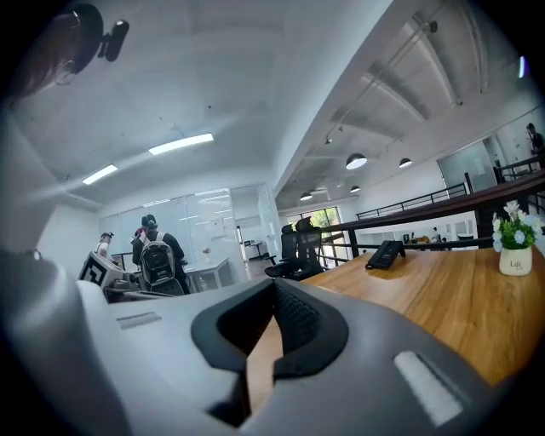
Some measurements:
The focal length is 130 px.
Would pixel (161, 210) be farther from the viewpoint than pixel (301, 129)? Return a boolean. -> true
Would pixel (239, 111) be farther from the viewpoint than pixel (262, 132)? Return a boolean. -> false
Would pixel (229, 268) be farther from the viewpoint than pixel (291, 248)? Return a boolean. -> true
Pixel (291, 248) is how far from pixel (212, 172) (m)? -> 2.75 meters
